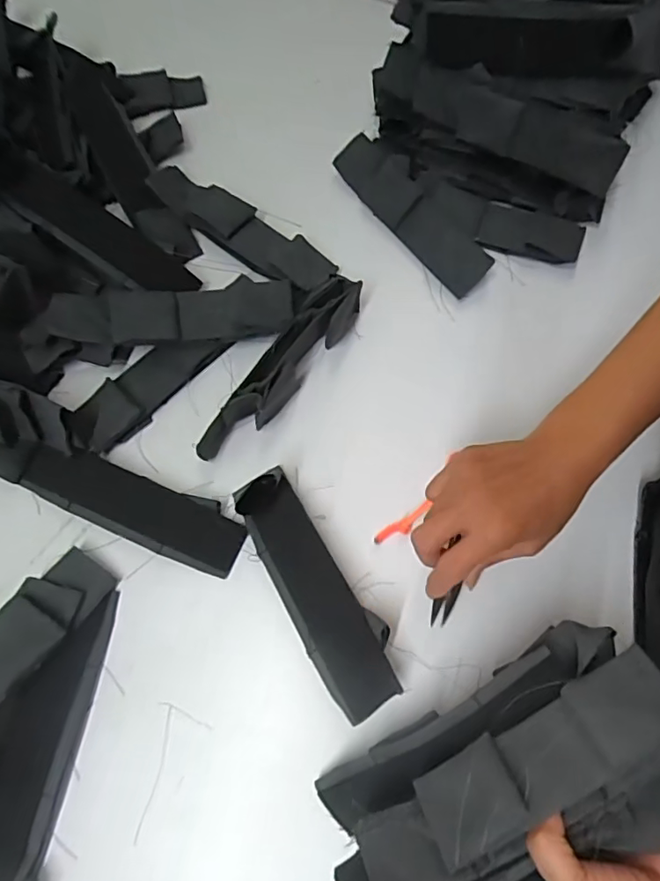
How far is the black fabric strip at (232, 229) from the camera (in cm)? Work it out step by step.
Edges: (150, 176), (325, 282)
Physical span ~ 19.6 cm
Span in the image = sqrt((325 - 150)**2 + (282 - 176)**2) = 205 px
Focal length ~ 540 px
Depth = focal length * physical span / span in the image = 540 * 19.6 / 205 = 51.6 cm
